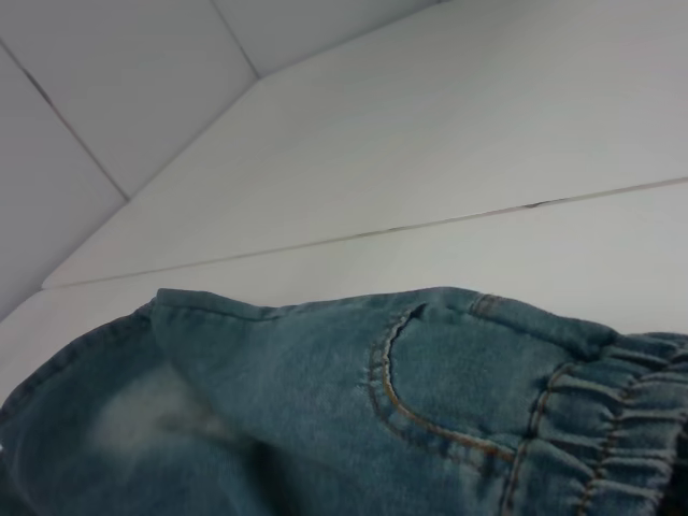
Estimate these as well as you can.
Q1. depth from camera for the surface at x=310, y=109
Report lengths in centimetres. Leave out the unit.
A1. 89.1

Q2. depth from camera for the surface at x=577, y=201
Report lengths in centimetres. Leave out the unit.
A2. 40.4

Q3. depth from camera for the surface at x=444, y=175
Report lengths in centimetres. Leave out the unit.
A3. 52.5

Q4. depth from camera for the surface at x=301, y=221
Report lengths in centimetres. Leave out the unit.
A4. 59.8

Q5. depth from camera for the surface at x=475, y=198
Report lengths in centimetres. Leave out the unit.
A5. 47.1

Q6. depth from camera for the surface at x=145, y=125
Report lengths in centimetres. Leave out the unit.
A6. 100.3

